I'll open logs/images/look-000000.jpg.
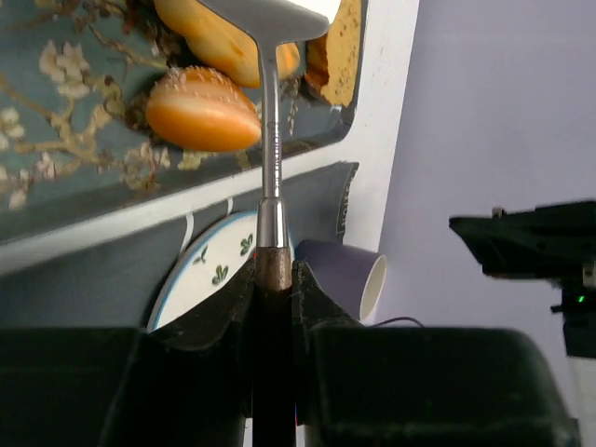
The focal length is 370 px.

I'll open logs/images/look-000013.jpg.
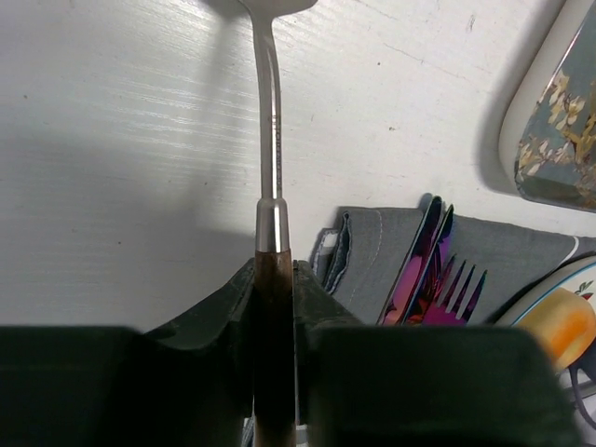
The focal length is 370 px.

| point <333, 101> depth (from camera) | 13.9cm. |
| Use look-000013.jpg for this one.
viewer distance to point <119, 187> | 12.0cm. |
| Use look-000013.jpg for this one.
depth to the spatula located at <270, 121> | 11.7cm. |
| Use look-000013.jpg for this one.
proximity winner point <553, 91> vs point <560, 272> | Point <553, 91>. |
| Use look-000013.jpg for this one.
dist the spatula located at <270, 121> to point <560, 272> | 27.7cm. |
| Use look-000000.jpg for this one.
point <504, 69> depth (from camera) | 66.2cm. |
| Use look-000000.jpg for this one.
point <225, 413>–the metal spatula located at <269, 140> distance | 7.9cm. |
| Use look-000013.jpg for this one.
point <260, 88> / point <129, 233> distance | 6.8cm. |
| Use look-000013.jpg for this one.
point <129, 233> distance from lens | 13.0cm. |
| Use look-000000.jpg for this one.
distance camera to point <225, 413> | 7.0cm. |
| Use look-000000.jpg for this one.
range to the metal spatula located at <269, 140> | 11.7cm. |
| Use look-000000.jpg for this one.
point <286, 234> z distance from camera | 11.5cm. |
